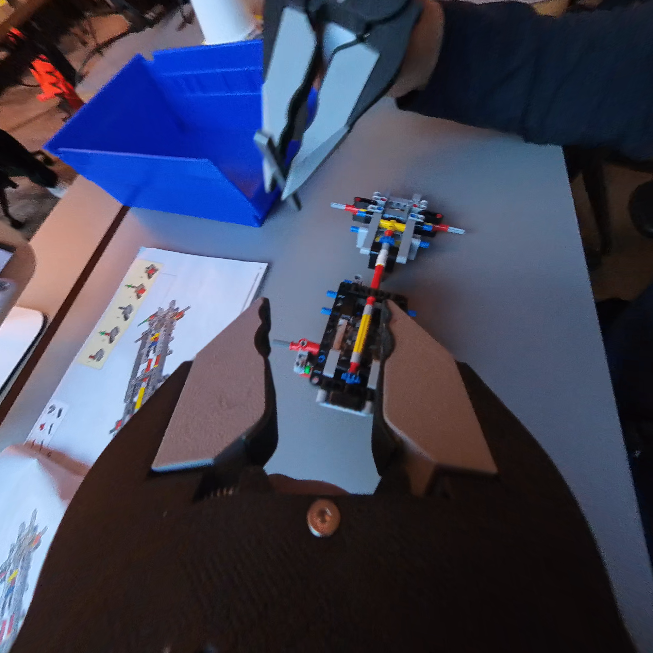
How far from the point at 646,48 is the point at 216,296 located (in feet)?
1.441

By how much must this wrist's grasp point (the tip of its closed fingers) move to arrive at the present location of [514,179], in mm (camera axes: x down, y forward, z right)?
(-144, 144, 204)

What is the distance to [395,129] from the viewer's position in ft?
1.215

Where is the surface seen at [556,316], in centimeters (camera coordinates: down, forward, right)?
(-0.9, 23.1, 19.3)

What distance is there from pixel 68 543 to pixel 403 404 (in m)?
0.076

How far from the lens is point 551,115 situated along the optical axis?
26.8cm

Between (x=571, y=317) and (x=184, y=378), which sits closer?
(x=184, y=378)

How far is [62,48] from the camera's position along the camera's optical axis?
280.2 cm

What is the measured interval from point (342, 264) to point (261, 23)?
455 millimetres

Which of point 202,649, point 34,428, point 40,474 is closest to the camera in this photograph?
point 202,649

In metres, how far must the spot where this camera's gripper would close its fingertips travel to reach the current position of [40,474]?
0.312

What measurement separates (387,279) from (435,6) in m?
0.210

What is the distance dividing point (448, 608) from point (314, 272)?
0.931 ft

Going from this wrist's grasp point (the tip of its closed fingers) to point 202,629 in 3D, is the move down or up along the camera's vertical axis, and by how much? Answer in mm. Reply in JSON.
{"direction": "down", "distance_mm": 57}

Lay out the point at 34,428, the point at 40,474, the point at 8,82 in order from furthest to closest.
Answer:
the point at 8,82
the point at 34,428
the point at 40,474

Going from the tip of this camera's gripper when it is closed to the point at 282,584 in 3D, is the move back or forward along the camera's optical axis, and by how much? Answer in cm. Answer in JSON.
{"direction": "back", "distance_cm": 11.0}

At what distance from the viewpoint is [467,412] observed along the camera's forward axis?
74 millimetres

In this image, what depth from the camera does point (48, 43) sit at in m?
1.296

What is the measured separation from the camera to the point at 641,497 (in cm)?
18.8

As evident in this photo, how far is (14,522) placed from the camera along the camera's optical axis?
0.776ft

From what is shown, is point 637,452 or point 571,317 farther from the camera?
point 571,317

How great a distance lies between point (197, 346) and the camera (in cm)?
29.2

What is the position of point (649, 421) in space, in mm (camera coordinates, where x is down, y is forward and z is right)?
(67, 192, 226)

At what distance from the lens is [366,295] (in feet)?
0.720

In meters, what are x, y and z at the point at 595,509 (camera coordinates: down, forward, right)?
(0.119, 0.177, 0.174)

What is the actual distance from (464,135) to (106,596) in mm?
454

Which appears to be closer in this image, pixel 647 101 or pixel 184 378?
pixel 184 378
